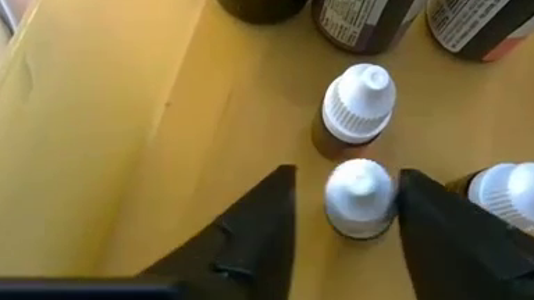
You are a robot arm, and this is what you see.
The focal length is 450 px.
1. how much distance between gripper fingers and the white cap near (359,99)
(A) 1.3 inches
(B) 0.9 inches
(B)
